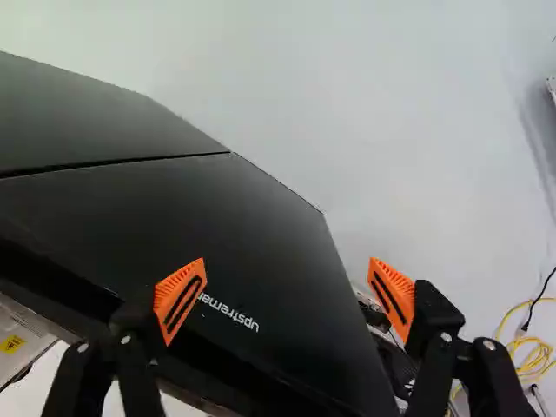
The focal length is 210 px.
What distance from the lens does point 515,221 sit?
0.929m

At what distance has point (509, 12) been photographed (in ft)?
2.294

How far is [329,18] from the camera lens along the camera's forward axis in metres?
0.737

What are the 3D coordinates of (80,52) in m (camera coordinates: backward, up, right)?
(-0.800, 0.658, -0.829)

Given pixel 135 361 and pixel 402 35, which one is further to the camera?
pixel 402 35

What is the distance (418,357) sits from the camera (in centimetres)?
11.3

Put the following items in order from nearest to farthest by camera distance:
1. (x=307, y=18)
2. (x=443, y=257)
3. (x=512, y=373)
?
1. (x=512, y=373)
2. (x=307, y=18)
3. (x=443, y=257)

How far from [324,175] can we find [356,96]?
325 millimetres

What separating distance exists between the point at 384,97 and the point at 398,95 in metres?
0.054

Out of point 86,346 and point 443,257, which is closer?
point 86,346

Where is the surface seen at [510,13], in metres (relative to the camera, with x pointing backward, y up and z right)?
(-0.700, 0.746, 0.828)

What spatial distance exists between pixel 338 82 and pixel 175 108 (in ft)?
2.169

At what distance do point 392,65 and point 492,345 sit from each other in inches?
38.32

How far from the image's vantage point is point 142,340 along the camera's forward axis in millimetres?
107

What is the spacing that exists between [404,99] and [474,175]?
45.7 centimetres

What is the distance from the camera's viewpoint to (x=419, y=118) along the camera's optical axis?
825mm

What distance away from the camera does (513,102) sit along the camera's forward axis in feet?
2.605

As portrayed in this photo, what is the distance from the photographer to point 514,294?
102.4cm

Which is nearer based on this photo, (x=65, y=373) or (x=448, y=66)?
(x=65, y=373)

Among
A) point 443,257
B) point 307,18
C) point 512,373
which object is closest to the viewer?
point 512,373

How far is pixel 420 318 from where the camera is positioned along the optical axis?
11.3cm

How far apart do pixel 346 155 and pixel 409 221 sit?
1.384ft

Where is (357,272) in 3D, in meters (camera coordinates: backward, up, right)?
(-1.020, -0.278, 0.351)
